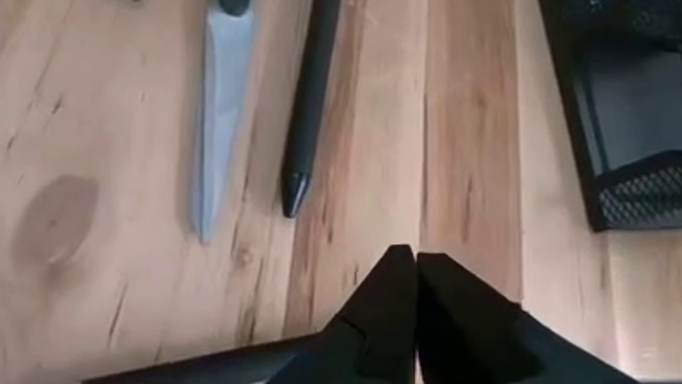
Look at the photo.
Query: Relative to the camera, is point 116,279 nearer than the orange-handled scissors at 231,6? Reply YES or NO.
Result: YES
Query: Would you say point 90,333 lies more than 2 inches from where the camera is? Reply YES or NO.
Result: YES
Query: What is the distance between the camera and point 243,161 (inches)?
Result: 6.9 inches
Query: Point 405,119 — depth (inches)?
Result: 8.0 inches
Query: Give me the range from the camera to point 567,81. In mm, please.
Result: 235 millimetres
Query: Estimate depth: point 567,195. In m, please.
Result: 0.223 metres
